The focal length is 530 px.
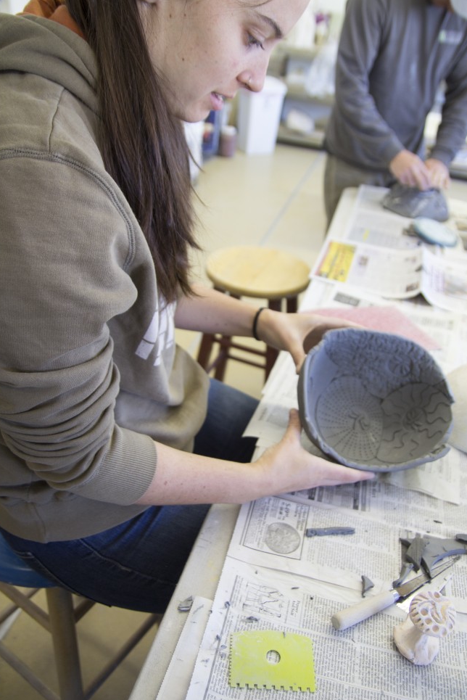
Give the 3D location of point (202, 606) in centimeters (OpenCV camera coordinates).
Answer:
(-4, 31, 65)

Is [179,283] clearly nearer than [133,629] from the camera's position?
Yes

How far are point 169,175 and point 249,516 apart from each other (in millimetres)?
488

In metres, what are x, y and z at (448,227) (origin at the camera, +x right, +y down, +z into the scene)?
(0.72, -0.41, 1.77)

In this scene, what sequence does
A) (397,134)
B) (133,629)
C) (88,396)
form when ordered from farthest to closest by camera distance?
1. (397,134)
2. (133,629)
3. (88,396)

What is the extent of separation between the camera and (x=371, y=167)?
81.3 inches

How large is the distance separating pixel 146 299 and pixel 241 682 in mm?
456

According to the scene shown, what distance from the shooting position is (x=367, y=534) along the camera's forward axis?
0.76 m

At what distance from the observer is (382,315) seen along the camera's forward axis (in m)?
1.26

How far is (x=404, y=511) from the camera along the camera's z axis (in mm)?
798

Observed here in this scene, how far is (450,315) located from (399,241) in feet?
1.39

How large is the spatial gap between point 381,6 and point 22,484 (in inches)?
75.4

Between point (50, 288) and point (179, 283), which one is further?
point (179, 283)

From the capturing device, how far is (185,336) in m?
2.39

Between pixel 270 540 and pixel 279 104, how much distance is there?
4.38m

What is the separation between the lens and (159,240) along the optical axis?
74cm

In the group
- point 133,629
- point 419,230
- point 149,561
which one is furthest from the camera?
point 419,230

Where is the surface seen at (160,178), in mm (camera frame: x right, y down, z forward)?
(-95, -224, 693)

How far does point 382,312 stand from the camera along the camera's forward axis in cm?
127

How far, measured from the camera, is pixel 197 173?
365 centimetres

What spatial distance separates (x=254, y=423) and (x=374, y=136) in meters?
1.43

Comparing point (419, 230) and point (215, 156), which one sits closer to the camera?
point (419, 230)

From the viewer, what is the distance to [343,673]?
592mm
